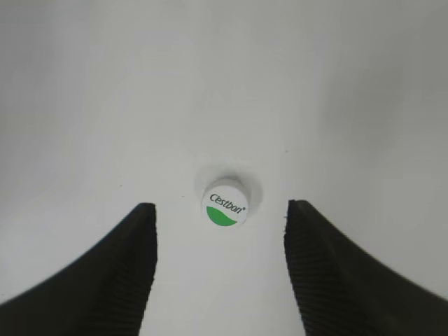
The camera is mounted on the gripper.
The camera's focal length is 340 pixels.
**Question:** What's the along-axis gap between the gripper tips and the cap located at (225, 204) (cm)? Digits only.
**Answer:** 4.9

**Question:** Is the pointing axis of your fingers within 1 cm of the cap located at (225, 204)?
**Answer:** no

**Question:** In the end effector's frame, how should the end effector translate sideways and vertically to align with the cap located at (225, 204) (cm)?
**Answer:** 0.3 to the right / 2.2 down

